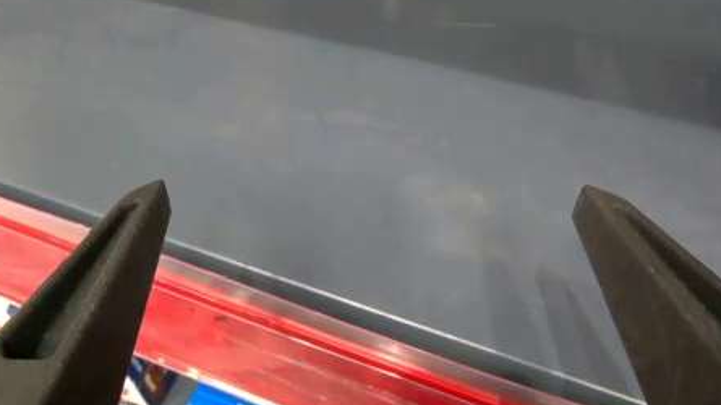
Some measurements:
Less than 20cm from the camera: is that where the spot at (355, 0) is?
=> nope
